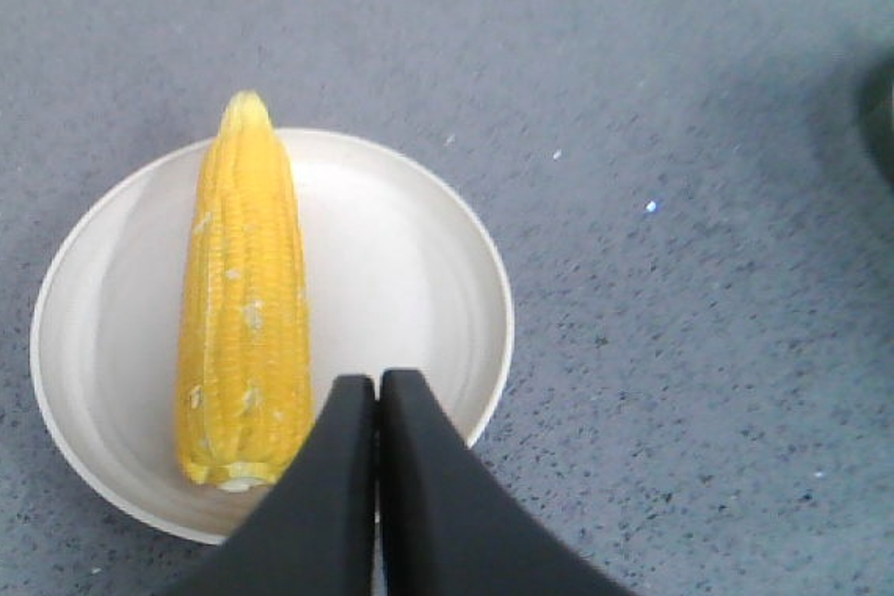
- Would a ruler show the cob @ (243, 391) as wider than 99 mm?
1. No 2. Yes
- 1
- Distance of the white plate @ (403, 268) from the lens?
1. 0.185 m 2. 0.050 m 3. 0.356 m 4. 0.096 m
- 3
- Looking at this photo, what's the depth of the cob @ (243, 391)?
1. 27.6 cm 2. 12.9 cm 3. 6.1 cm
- 1
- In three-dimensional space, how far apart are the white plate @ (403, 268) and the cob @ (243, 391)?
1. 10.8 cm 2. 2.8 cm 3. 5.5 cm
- 1
